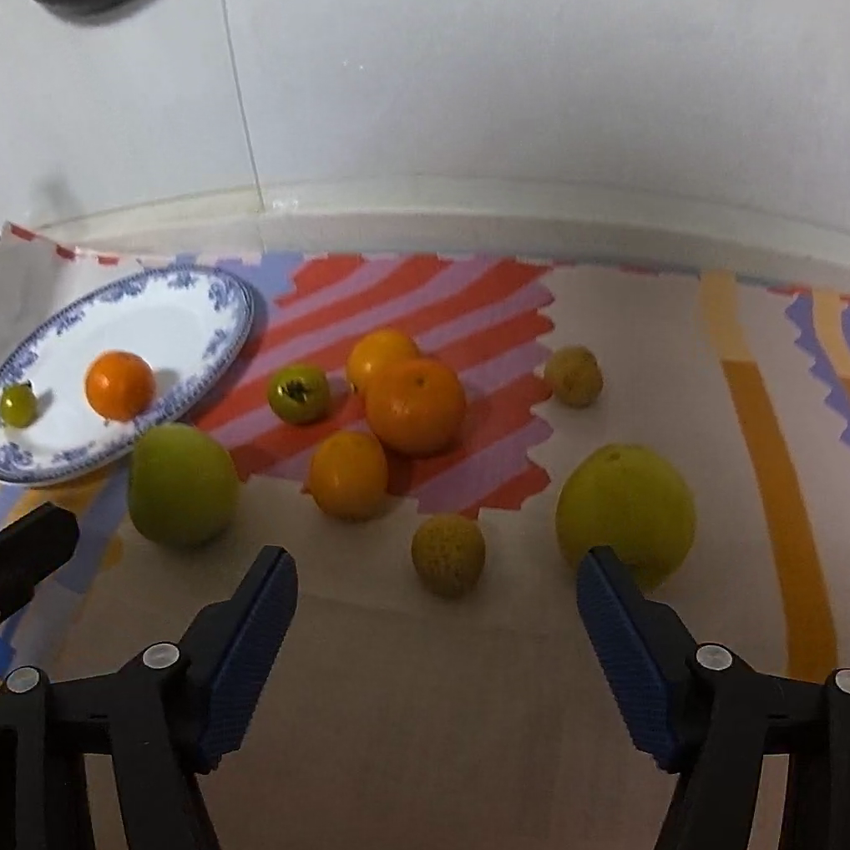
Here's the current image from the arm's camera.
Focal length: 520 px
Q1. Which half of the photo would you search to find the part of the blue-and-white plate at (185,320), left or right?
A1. left

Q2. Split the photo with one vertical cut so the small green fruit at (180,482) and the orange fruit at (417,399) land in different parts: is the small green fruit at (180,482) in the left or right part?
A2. left

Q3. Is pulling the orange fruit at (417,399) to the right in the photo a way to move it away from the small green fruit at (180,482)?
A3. yes

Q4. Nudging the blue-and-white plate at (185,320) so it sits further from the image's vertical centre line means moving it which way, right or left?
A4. left

